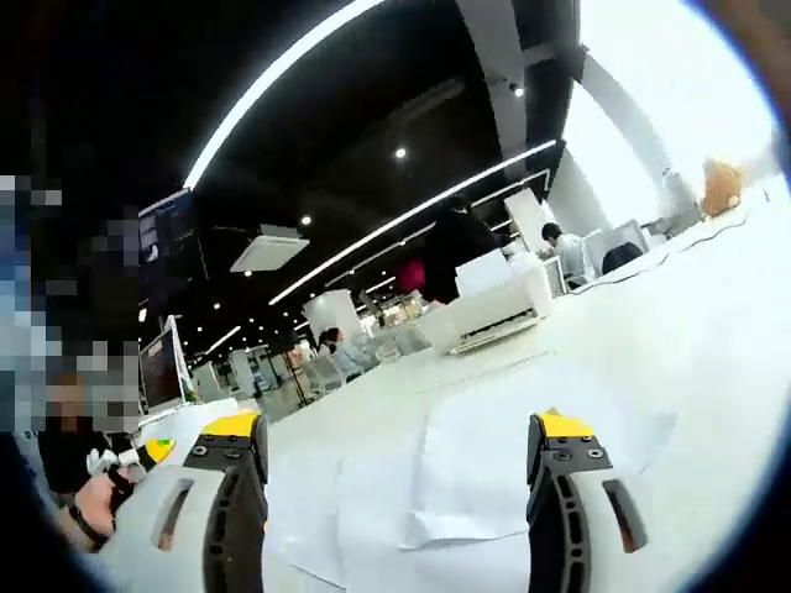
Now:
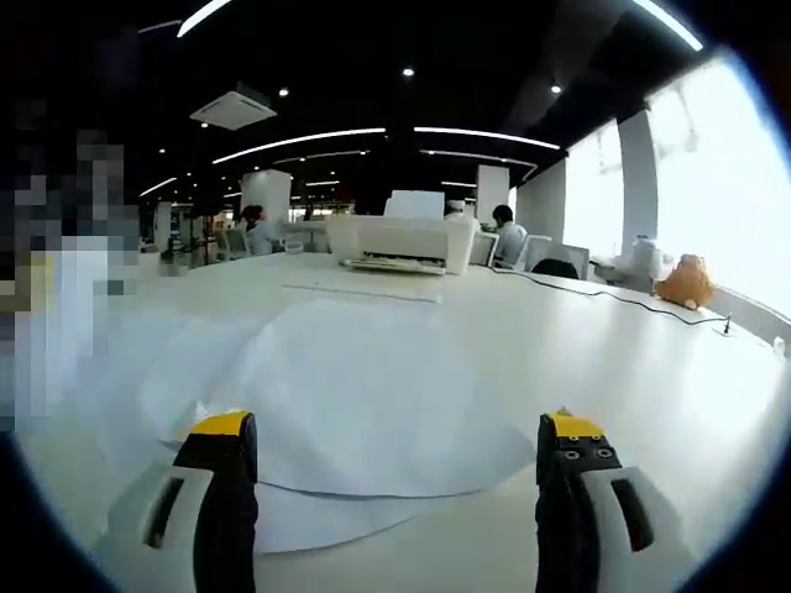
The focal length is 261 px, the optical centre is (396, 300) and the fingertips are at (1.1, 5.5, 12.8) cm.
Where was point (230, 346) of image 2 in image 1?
[410, 460]
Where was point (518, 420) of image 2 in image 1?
[662, 406]
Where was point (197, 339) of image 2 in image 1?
[368, 465]
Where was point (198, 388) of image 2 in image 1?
[402, 500]
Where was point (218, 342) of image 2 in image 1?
[392, 461]
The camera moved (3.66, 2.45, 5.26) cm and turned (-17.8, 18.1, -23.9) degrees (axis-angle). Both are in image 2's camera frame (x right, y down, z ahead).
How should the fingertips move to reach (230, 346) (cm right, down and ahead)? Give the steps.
In image 1: (410, 460)
Lens distortion: too large to triangulate
Depth by eye: about 21.4 cm
Right of the camera: about -16.1 cm
Down from the camera: about 4.5 cm
From the fingertips = (right, down, depth) - fingertips = (-16.1, 4.5, 21.4) - (1.1, 5.5, 12.8) = (-17.2, -1.0, 8.6) cm
Between the fingers? no
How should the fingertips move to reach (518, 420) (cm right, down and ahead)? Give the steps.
In image 1: (662, 406)
Lens distortion: too large to triangulate
Depth by eye: about 14.1 cm
Right of the camera: about 7.8 cm
Down from the camera: about 7.8 cm
From the fingertips = (right, down, depth) - fingertips = (7.8, 7.8, 14.1) - (1.1, 5.5, 12.8) = (6.7, 2.3, 1.3) cm
Between the fingers? no
